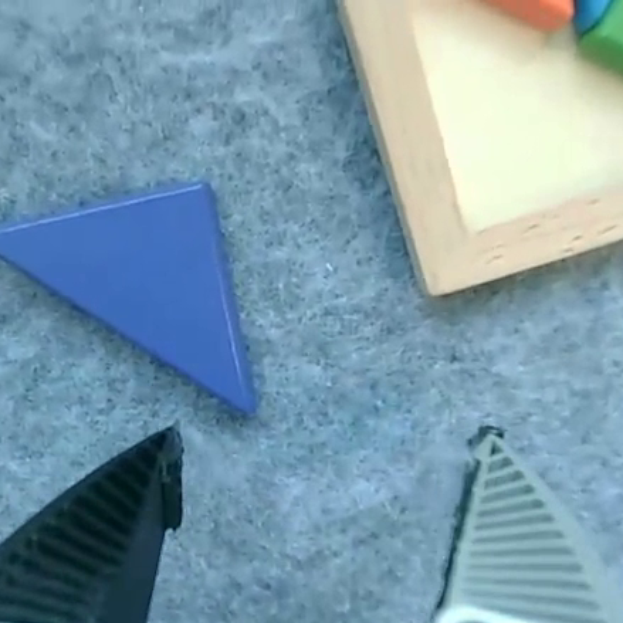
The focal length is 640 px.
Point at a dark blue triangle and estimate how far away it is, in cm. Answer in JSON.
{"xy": [144, 284], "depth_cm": 11.9}
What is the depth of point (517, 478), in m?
0.103
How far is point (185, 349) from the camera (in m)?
0.122
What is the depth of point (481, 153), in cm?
11.5
